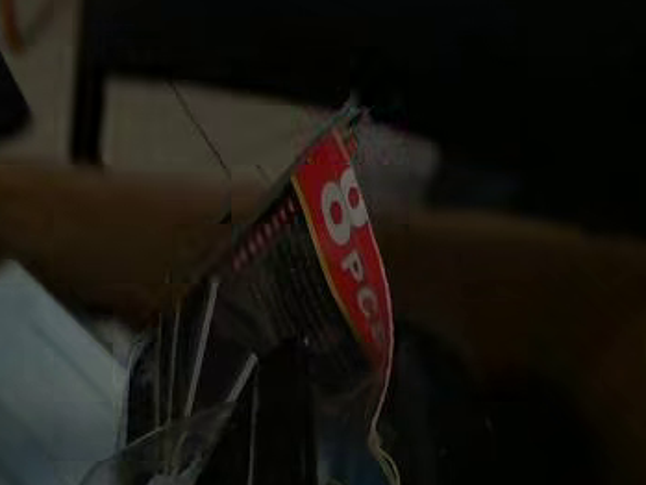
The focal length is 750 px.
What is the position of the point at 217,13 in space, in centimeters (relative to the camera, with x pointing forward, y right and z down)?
(41.0, -5.8, -12.5)

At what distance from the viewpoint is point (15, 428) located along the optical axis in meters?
0.396

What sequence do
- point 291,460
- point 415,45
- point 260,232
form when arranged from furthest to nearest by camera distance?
point 415,45
point 260,232
point 291,460

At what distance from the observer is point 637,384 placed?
37.9cm

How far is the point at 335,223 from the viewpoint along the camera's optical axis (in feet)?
0.345

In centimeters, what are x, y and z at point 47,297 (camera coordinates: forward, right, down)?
(41.8, -15.6, 3.1)

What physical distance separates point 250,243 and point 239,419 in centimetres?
4.0

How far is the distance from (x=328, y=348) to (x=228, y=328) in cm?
2.8

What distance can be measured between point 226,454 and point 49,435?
352 mm

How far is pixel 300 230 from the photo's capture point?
110 mm

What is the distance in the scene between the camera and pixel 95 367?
0.411 meters

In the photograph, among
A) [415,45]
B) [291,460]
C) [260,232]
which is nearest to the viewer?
[291,460]

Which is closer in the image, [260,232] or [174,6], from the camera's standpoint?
[260,232]

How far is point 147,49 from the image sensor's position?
1.399ft

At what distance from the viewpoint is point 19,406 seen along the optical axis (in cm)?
40.0

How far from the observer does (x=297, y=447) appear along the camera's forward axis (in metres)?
0.078

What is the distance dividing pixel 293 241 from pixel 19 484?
0.343 meters

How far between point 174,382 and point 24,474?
30.5 centimetres

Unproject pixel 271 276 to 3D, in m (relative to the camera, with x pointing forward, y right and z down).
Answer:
(0.114, -0.008, 0.005)

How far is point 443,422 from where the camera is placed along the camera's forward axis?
8.3 centimetres

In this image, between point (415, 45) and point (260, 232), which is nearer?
point (260, 232)

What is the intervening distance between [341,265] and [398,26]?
1.022 feet

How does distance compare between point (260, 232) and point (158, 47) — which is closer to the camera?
point (260, 232)
